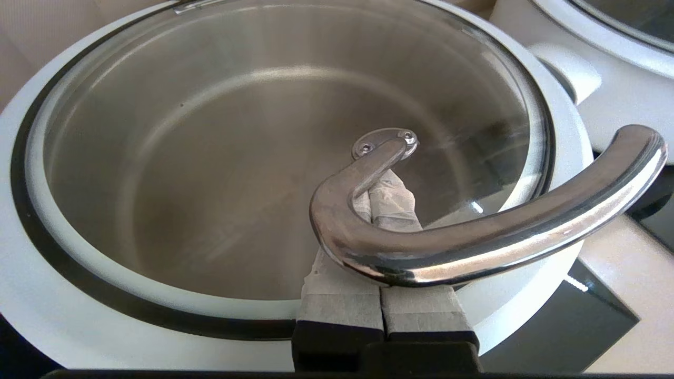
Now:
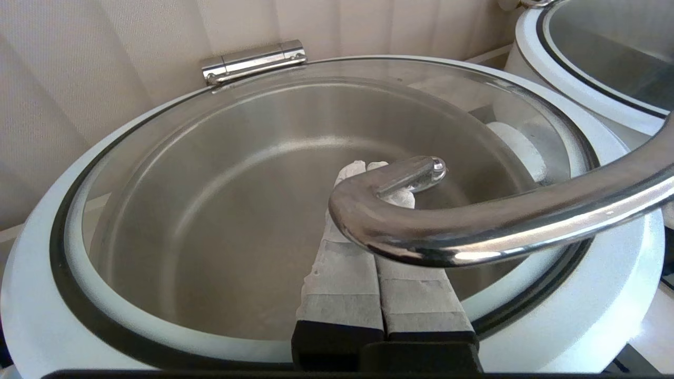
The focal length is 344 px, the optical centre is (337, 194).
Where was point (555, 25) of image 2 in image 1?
out of view
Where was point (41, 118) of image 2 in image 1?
out of view
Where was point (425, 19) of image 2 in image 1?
out of view
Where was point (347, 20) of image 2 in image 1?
out of view
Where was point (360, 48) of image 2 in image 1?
out of view
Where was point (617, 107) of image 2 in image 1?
[618, 39]
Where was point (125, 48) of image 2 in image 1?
out of view
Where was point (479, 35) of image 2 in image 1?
out of view
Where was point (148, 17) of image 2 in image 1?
out of view
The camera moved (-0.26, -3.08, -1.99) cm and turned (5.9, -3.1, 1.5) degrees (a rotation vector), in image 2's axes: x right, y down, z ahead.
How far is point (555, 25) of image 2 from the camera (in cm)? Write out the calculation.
Same point in image 1: out of view, so can't triangulate
Depth ≈ 44.4 cm
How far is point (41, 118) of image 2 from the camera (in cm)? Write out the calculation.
Same point in image 1: out of view, so can't triangulate
Depth ≈ 33.1 cm
